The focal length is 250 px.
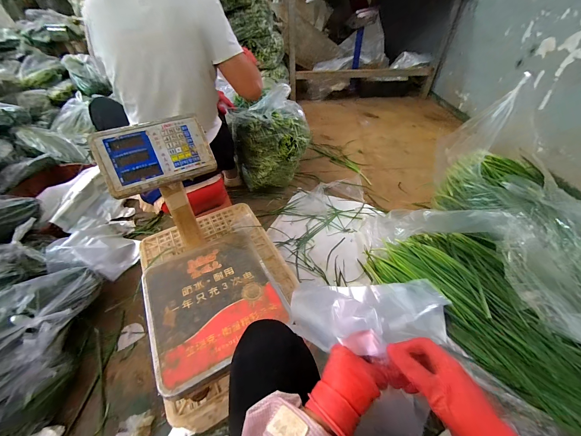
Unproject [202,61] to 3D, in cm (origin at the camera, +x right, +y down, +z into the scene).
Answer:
(-25.0, -44.4, 69.8)

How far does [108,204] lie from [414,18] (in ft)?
7.957

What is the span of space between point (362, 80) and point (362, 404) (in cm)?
222.6

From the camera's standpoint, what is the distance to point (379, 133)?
1.663 m

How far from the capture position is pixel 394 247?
650 mm

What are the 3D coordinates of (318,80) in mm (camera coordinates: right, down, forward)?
(224, -1090, 1943)

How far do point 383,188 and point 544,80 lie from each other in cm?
92.1

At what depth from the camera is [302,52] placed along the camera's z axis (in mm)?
1933

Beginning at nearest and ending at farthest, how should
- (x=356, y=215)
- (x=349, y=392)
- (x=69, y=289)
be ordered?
(x=349, y=392) → (x=69, y=289) → (x=356, y=215)

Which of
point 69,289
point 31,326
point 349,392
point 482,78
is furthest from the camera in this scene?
point 482,78

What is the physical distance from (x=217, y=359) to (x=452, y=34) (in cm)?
231.3

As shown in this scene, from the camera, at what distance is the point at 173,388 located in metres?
0.462

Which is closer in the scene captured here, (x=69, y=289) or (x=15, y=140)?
(x=69, y=289)

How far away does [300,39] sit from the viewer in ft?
6.236

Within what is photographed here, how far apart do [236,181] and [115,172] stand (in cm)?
76.0

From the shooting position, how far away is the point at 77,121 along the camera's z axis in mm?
1543

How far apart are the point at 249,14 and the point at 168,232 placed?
1.455 m

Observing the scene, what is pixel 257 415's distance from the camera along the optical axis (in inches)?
12.38

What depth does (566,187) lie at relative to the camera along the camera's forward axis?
1169 millimetres

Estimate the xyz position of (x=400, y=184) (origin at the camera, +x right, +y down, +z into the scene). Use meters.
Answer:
(0.593, -0.180, 1.322)

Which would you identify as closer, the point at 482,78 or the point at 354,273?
the point at 354,273

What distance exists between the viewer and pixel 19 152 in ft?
4.110

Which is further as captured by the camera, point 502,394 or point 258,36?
point 258,36
